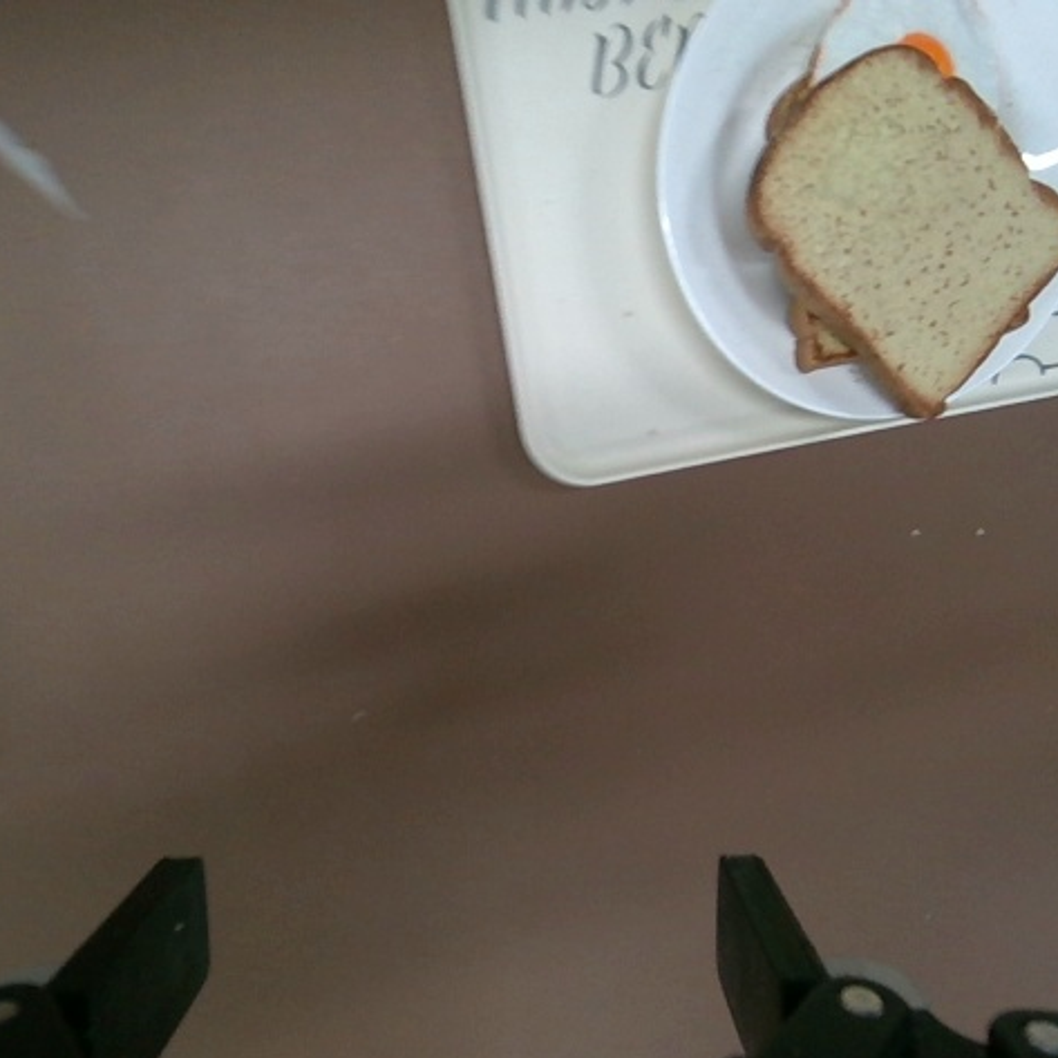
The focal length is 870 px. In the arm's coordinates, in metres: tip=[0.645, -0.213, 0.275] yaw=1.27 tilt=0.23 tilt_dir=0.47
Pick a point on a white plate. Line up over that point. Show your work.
White plate: at (748, 50)
Spot straight below the gripper: (407, 535)
Gap right in the image ≈ 0.174 m
Gap up in the image ≈ 0.227 m
Image right, in the arm's axes = (cos(yaw), sin(yaw)) = (cos(1.27), sin(1.27)) = (0.296, 0.955)
Image up, in the arm's axes = (-sin(yaw), cos(yaw)) = (-0.955, 0.296)
Move = gap right · image right + gap up · image up = 0.174 · (0.296, 0.955) + 0.227 · (-0.955, 0.296) = (-0.165, 0.233) m
New position = tip + move = (0.645, -0.213) + (-0.165, 0.233) = (0.480, 0.020) m
Length of the move = √((-0.165)² + 0.233²) = 0.286 m
Lined up before moving (within 0.02 m)? 0.286 ≥ 0.02, so no
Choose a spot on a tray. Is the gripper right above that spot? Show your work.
Tray: at (625, 392)
Spot straight below the gripper: (407, 535)
Gap right in the image ≈ 0.112 m
Gap up in the image ≈ 0.067 m
Image right, in the arm's axes = (cos(yaw), sin(yaw)) = (cos(1.27), sin(1.27)) = (0.296, 0.955)
Image up, in the arm's axes = (-sin(yaw), cos(yaw)) = (-0.955, 0.296)
Move = gap right · image right + gap up · image up = 0.112 · (0.296, 0.955) + 0.067 · (-0.955, 0.296) = (-0.031, 0.127) m
New position = tip + move = (0.645, -0.213) + (-0.031, 0.127) = (0.614, -0.086) m
Length of the move = √((-0.031)² + 0.127²) = 0.131 m
Lined up (within 0.02 m)? 0.131 ≥ 0.02, so no
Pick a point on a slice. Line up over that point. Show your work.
Slice: at (907, 222)
Spot straight below the gripper: (407, 535)
Gap right in the image ≈ 0.225 m
Gap up in the image ≈ 0.142 m
Image right, in the arm's axes = (cos(yaw), sin(yaw)) = (cos(1.27), sin(1.27)) = (0.296, 0.955)
Image up, in the arm's axes = (-sin(yaw), cos(yaw)) = (-0.955, 0.296)
Move = gap right · image right + gap up · image up = 0.225 · (0.296, 0.955) + 0.142 · (-0.955, 0.296) = (-0.069, 0.257) m
New position = tip + move = (0.645, -0.213) + (-0.069, 0.257) = (0.576, 0.044) m
Length of the move = √((-0.069)² + 0.257²) = 0.266 m
Lined up before moving (within 0.02 m)? 0.266 ≥ 0.02, so no
